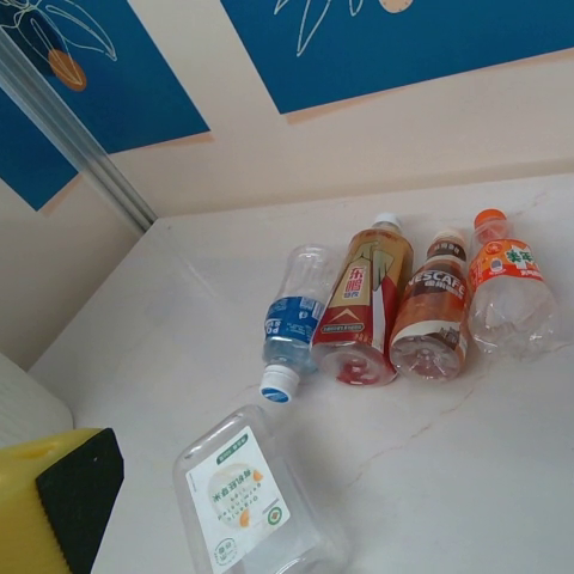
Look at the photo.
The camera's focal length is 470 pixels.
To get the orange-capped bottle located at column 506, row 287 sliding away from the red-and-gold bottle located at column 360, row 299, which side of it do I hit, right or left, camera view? left
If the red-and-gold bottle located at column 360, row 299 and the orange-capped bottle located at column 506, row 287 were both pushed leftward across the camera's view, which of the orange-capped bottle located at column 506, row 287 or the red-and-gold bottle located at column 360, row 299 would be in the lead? the red-and-gold bottle
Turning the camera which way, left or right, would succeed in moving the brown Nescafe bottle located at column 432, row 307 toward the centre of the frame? right
